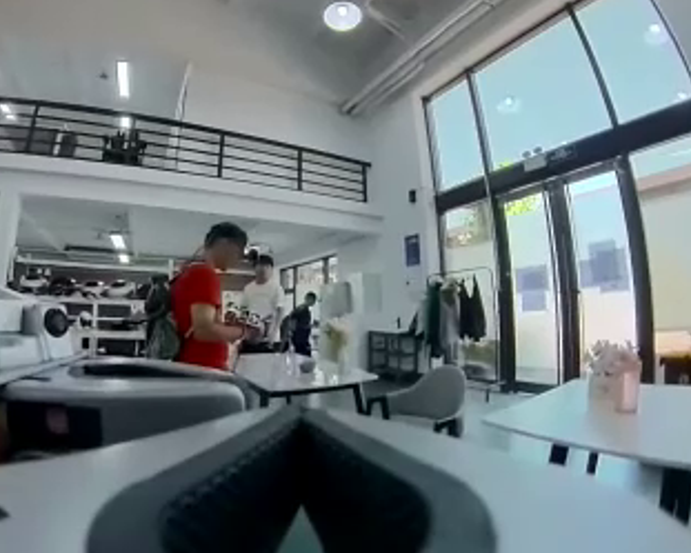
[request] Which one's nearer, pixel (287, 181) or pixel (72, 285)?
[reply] Pixel (72, 285) is nearer.
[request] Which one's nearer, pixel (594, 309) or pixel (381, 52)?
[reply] Pixel (594, 309) is nearer.
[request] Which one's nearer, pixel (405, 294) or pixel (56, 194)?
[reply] Pixel (56, 194) is nearer.
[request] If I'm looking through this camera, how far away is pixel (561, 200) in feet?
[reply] Depth: 11.3 feet.
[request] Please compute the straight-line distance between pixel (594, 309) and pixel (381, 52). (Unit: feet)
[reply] About 16.2 feet, straight-line.
